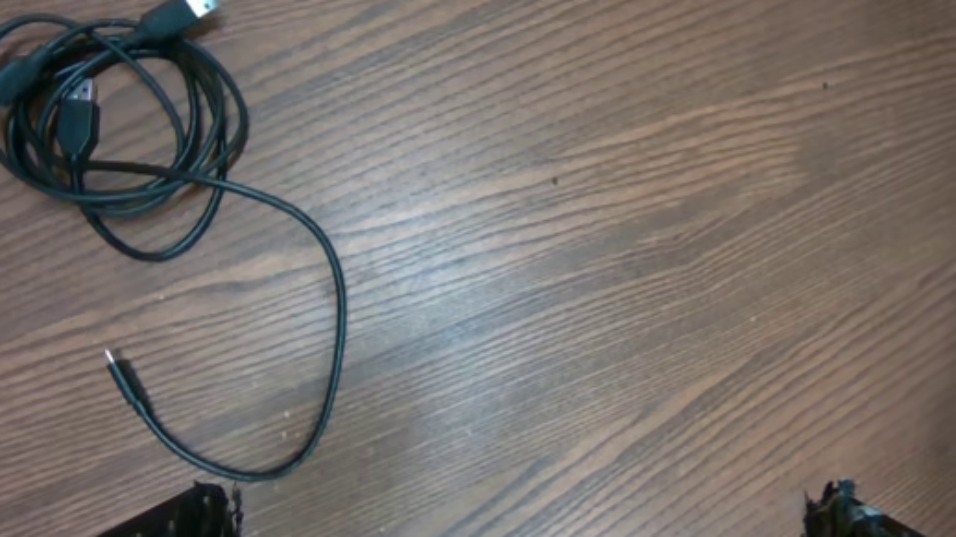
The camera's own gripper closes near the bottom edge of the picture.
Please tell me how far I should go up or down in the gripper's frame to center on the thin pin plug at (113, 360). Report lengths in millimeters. Move the gripper 83 millimeters down.
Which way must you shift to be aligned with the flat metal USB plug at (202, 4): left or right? Confirmed: left.
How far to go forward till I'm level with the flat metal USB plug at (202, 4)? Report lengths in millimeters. 273 millimeters from the fingertips.
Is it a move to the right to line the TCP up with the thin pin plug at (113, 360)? no
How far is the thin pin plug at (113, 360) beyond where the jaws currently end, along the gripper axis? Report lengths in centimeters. Looks like 18.4 centimeters.
